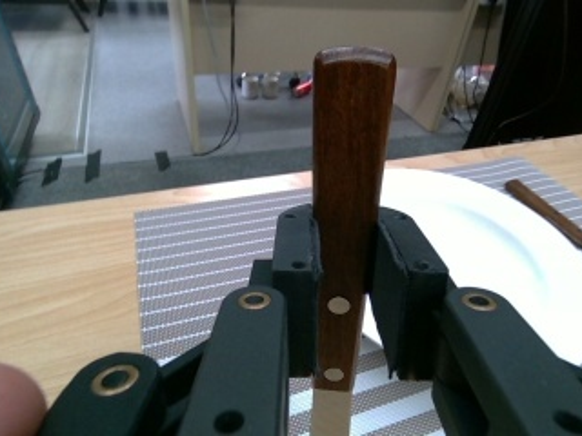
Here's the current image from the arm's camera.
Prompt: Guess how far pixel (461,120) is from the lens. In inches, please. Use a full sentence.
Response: The distance between the lens and pixel (461,120) is 83.0 in.

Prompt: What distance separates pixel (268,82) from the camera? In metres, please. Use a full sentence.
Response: Looking through the camera, pixel (268,82) is about 2.230 m away.

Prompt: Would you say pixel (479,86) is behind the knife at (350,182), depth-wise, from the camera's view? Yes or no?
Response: Yes

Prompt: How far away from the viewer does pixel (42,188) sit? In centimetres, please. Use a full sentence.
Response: From where the picture was taken, pixel (42,188) is about 146.5 cm away.

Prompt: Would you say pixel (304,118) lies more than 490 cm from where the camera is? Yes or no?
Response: No

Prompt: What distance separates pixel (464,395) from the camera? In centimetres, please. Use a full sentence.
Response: Looking through the camera, pixel (464,395) is about 6.8 cm away.

